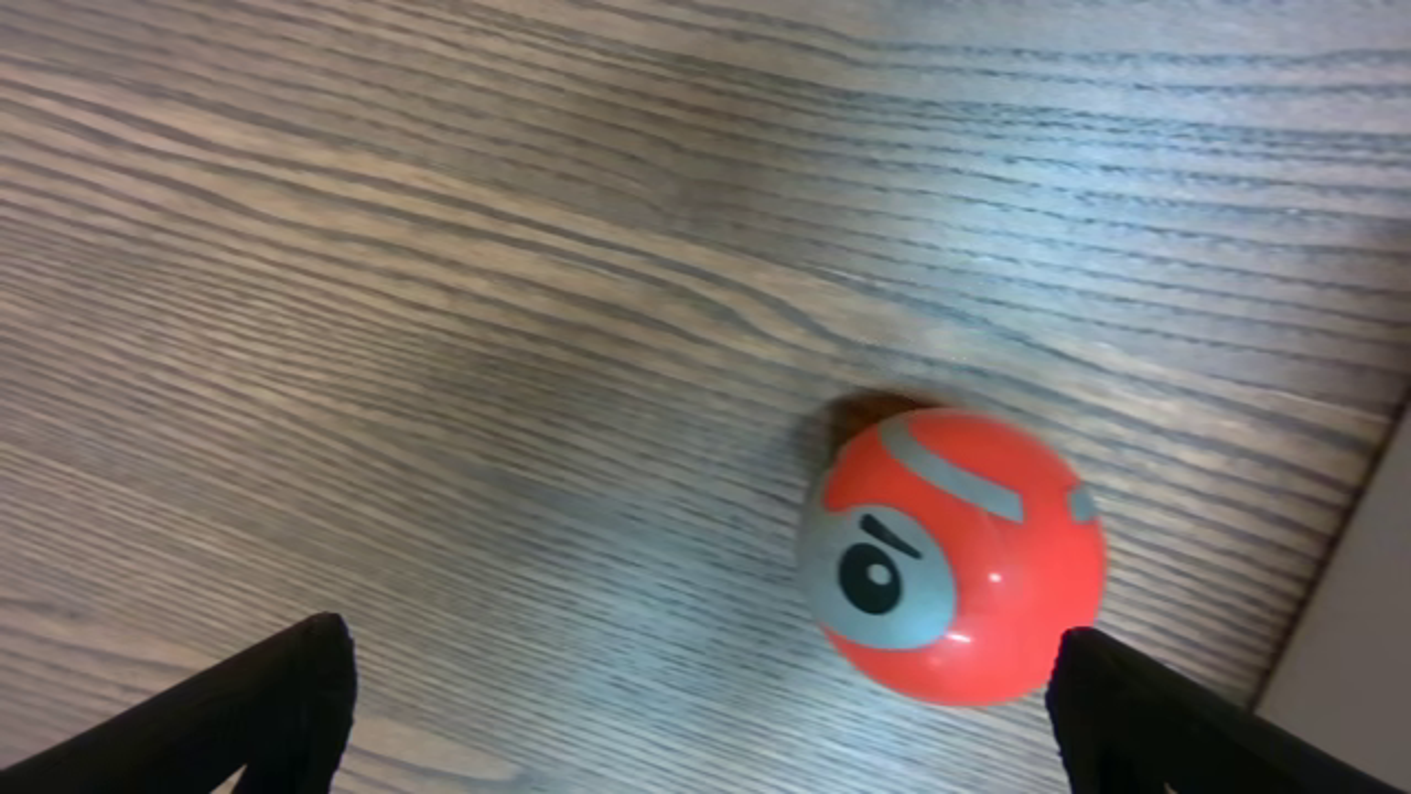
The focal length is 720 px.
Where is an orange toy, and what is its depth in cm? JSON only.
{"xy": [953, 559], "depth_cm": 12.0}
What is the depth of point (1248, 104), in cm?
14.6
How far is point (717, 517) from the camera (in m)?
0.185
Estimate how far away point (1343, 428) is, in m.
0.157
